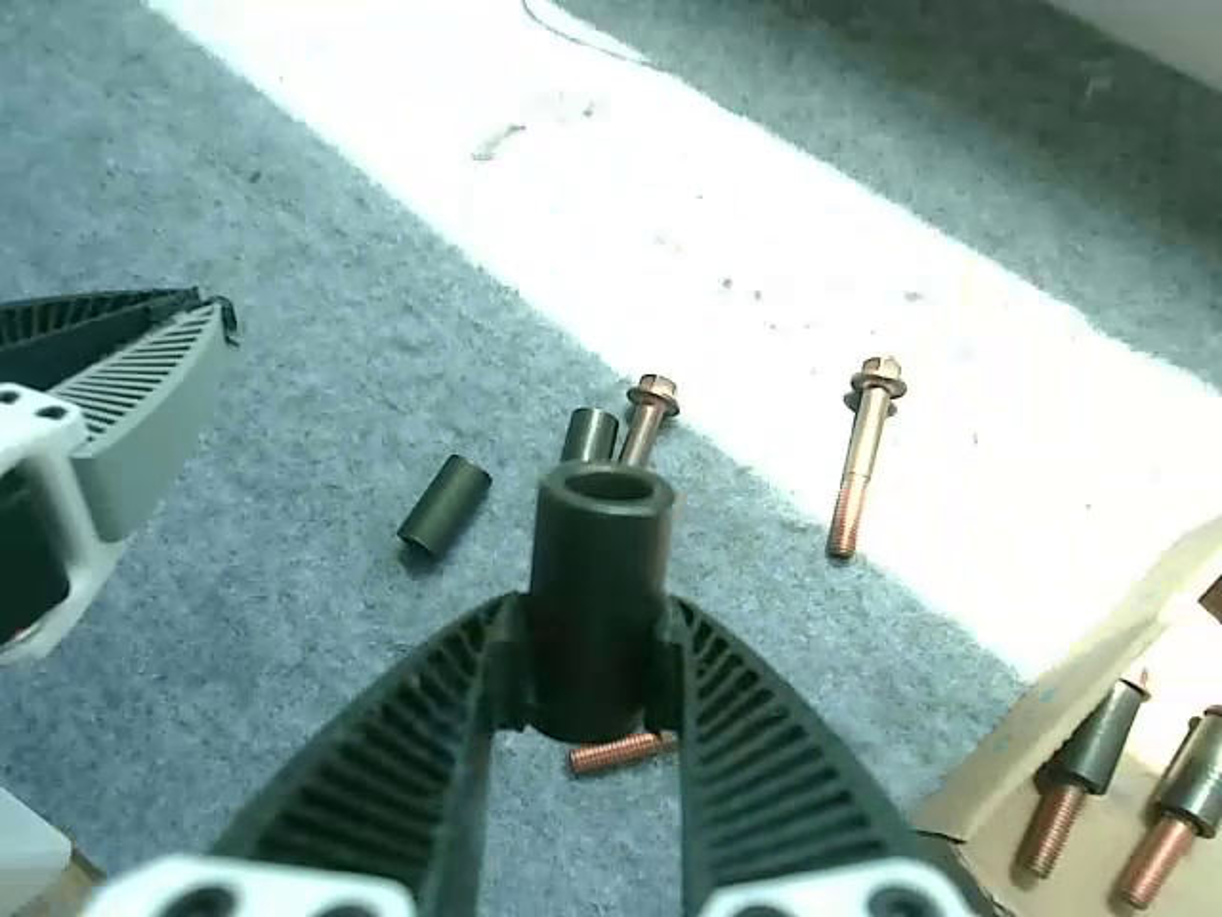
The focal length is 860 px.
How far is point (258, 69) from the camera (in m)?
0.379
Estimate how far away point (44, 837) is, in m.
0.258
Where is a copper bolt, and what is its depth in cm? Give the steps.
Position in the image: (881, 383)
Edge pixels: (853, 553), (883, 357)
Span in pixels = sqrt((883 - 853)^2 + (553 - 357)^2) = 198 px
Real span ≈ 7.2 cm
Distance from the camera = focal length * real span / span in pixels = 860 * 7.2 / 198 = 31.3 cm
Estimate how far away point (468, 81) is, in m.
0.378
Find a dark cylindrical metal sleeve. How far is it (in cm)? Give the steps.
Position in the image: (443, 511)
Edge pixels: (419, 546), (474, 466)
Span in pixels = sqrt((474 - 419)^2 + (546 - 466)^2) = 97 px
Real span ≈ 3.3 cm
Distance from the camera = focal length * real span / span in pixels = 860 * 3.3 / 97 = 29.3 cm
